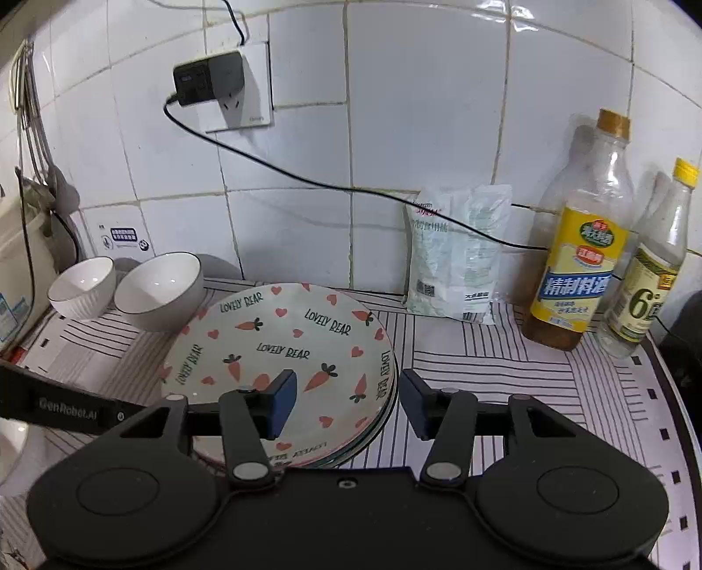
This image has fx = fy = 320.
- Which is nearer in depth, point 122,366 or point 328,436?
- Point 328,436
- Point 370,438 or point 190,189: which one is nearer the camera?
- Point 370,438
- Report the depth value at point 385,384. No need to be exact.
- ~23cm
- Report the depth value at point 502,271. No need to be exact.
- ~34cm
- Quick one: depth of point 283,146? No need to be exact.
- ~30cm
